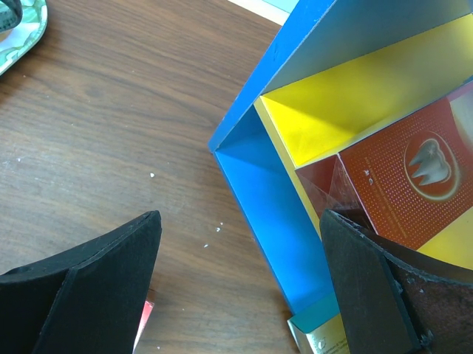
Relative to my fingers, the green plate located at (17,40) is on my left.
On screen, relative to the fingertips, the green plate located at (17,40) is higher.
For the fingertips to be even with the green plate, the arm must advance 0.172 meters.
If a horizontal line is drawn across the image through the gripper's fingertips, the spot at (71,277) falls below it.
